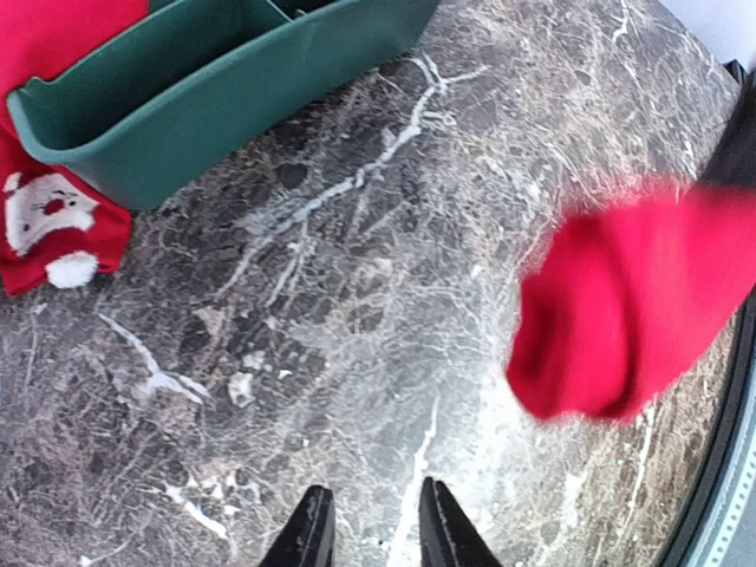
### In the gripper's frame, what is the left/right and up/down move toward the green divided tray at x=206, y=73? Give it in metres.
Shift 0.058 metres left and 0.102 metres up.

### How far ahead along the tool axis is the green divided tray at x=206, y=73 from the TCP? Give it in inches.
I'd say 3.0 inches.

